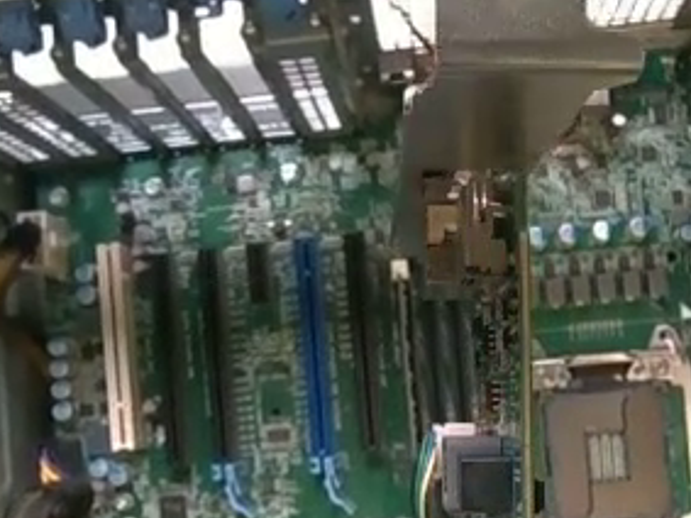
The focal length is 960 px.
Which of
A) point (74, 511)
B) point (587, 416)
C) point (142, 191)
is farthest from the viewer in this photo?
point (142, 191)

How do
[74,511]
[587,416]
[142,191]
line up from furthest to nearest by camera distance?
[142,191], [587,416], [74,511]

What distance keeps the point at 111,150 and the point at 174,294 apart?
0.065 m

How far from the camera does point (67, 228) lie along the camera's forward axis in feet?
1.383

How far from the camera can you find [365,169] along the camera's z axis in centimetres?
41.3

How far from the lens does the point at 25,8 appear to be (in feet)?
0.993

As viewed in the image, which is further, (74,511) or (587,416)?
(587,416)

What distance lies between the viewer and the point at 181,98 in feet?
1.181

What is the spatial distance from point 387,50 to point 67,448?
0.206 meters

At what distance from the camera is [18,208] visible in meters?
0.424

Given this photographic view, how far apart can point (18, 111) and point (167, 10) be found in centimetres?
8.1

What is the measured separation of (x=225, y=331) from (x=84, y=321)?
0.062 m

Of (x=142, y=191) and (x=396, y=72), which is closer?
(x=396, y=72)

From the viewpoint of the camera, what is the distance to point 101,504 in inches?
15.84

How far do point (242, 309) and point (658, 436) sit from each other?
180mm

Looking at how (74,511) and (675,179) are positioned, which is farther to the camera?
(675,179)

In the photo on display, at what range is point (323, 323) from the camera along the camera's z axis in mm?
404

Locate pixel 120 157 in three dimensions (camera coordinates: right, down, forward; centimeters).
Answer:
(-9.6, -4.2, 42.2)

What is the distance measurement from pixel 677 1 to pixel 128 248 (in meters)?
0.239

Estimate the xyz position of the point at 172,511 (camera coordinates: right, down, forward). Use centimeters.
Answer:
(-7.3, 10.7, 39.9)

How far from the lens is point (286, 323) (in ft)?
1.333

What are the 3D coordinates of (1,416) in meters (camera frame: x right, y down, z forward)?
(-0.137, 0.063, 0.383)

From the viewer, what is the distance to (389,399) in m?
0.397
